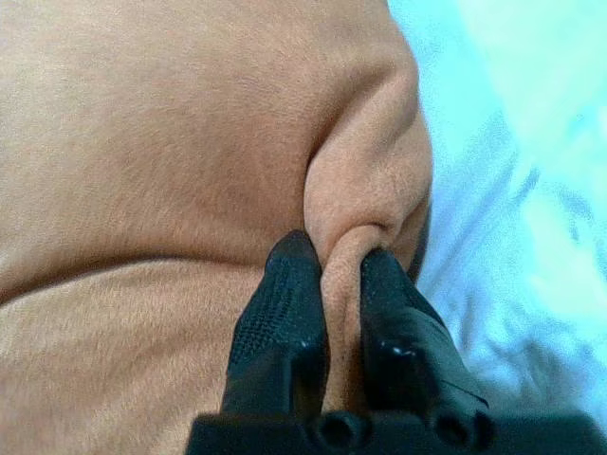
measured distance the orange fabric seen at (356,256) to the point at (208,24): 7 centimetres
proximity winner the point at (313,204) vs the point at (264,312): The point at (264,312)
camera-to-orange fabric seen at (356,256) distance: 8 centimetres
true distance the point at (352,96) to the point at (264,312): 6 centimetres
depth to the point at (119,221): 10 centimetres
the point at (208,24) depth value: 10 centimetres
